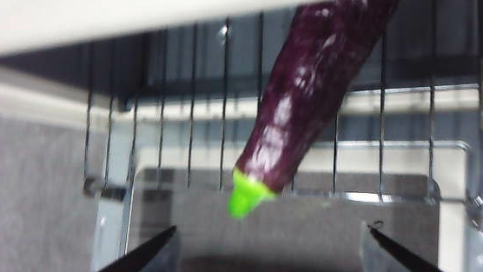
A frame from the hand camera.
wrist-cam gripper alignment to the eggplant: Right by 2 cm, then up by 4 cm
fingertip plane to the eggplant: 7 cm
